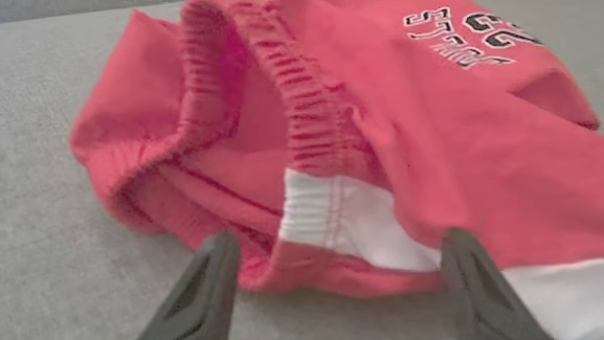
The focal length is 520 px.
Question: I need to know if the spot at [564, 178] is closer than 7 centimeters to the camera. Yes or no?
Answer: No.

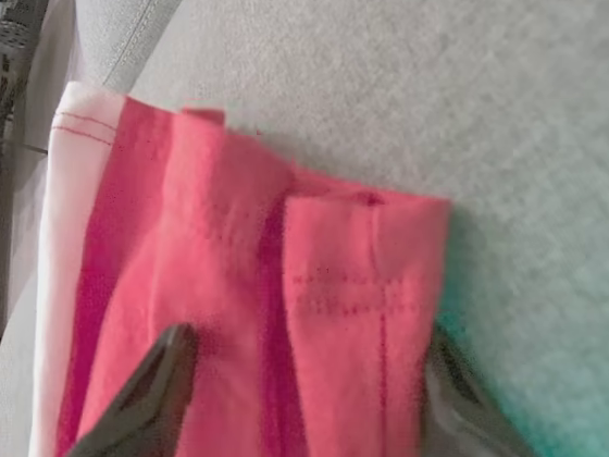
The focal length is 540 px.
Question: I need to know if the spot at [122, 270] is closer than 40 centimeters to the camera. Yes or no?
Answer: Yes.

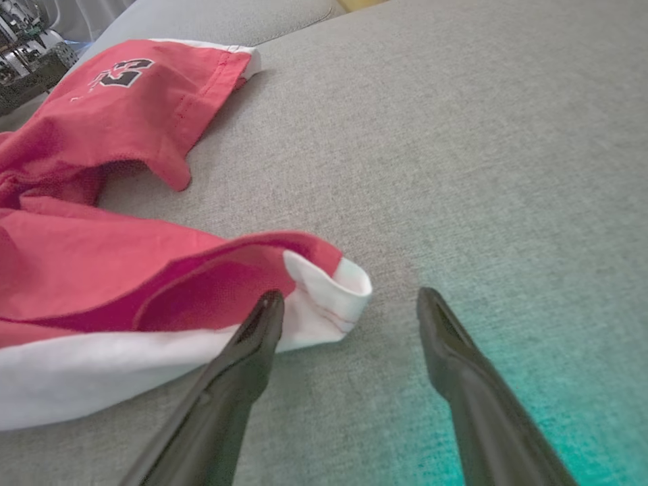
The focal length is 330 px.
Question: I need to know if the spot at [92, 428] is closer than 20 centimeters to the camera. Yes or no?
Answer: Yes.

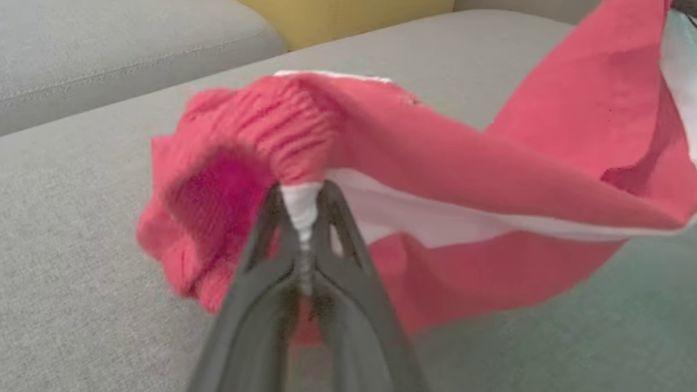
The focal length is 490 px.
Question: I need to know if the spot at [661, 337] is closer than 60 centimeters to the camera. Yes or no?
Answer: Yes.

